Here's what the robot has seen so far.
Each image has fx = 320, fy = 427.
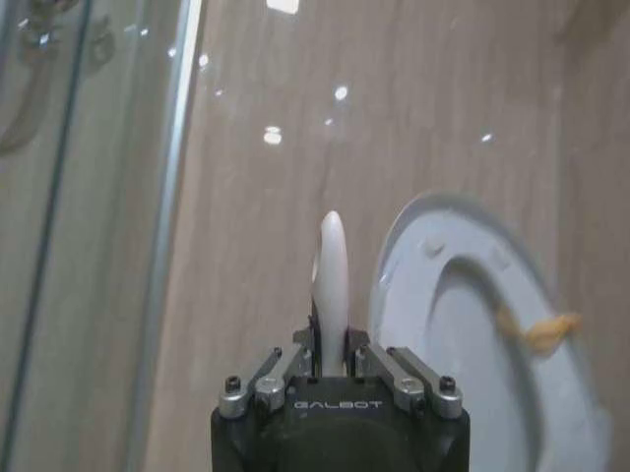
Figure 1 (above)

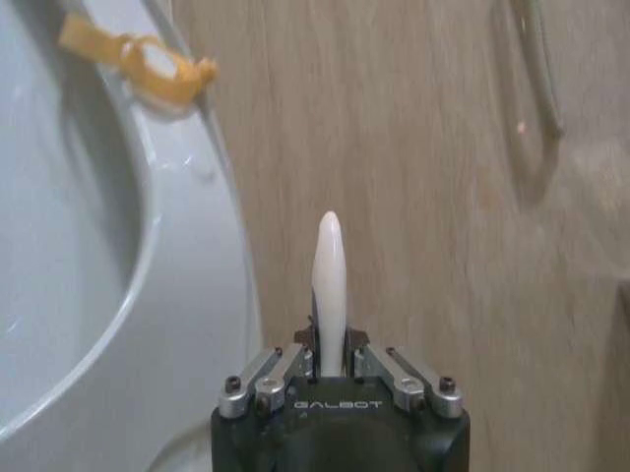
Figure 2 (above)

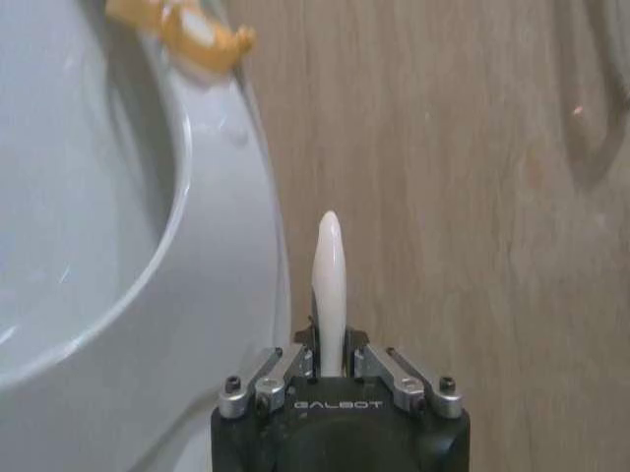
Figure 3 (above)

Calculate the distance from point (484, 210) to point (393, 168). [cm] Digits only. 12.8
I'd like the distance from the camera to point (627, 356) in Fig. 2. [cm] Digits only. 35.6
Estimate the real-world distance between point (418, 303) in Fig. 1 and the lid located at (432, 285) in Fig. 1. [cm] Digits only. 3.4
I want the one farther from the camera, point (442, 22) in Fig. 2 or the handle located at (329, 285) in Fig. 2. point (442, 22) in Fig. 2
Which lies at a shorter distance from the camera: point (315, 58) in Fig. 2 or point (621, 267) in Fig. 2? point (621, 267) in Fig. 2
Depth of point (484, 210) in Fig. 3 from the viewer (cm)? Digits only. 40.5
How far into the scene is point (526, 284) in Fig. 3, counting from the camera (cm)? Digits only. 38.2
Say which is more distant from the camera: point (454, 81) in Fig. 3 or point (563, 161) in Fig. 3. point (454, 81) in Fig. 3
